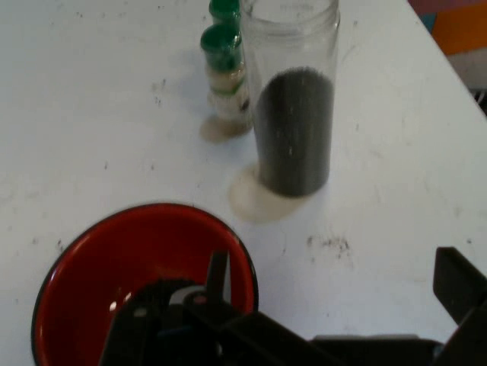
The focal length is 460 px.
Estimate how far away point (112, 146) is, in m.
0.480
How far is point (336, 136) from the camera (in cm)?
45.0
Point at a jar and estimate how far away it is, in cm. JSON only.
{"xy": [290, 36], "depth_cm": 27.4}
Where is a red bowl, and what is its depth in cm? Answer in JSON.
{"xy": [144, 244], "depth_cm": 37.5}
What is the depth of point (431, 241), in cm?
37.4
